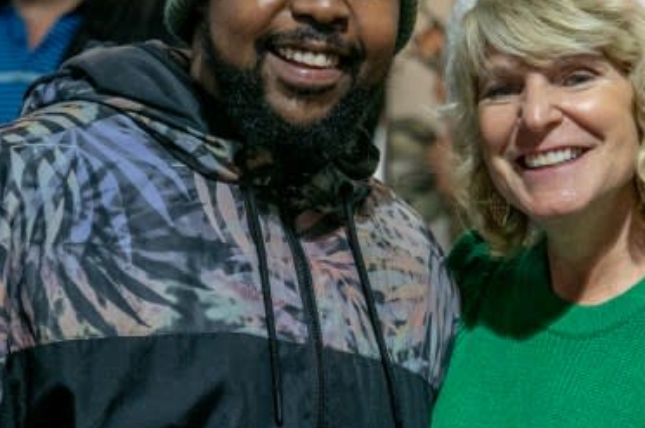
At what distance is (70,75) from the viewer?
5.21ft

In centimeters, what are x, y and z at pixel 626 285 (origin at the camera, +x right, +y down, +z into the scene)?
(35, 8, 161)

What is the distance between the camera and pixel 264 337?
1.44 meters

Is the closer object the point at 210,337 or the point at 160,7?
the point at 210,337

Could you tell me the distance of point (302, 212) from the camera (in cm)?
157

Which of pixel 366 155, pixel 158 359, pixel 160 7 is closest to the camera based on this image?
pixel 158 359

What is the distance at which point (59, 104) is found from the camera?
5.09ft

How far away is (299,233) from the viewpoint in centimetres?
155

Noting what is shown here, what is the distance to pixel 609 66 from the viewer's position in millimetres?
1581

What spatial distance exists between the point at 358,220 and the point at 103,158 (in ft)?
1.06

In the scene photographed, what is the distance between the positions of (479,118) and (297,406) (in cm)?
44

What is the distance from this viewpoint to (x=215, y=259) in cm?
146

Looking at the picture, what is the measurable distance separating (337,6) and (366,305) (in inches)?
12.6

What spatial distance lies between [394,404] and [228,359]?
0.70 ft

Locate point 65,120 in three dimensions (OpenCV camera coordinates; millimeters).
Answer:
(-261, -95, 1503)

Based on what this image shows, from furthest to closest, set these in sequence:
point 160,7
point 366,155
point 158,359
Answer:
1. point 160,7
2. point 366,155
3. point 158,359

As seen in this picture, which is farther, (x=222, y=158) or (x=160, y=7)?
(x=160, y=7)

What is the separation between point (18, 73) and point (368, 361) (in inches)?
65.2

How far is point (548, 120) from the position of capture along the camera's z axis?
1559 mm

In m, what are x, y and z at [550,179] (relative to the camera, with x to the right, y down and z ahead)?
(0.25, -0.04, 1.57)

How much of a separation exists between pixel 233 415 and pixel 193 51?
470 millimetres

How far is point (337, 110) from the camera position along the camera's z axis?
5.09ft

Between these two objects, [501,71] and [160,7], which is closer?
[501,71]
